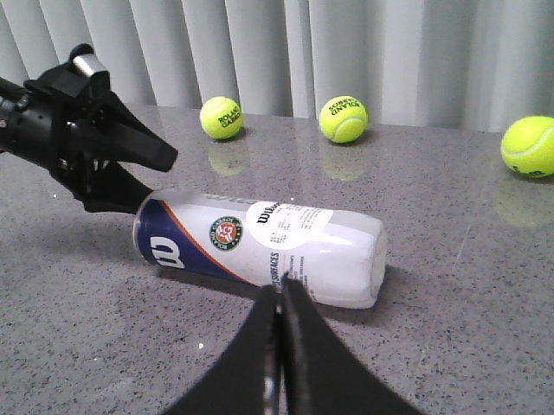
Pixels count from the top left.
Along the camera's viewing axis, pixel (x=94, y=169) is 377 millimeters out.
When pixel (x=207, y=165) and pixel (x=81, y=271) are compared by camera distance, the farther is pixel (x=207, y=165).
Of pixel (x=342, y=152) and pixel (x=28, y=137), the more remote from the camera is pixel (x=342, y=152).
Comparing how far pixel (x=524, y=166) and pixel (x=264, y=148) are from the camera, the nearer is pixel (x=524, y=166).
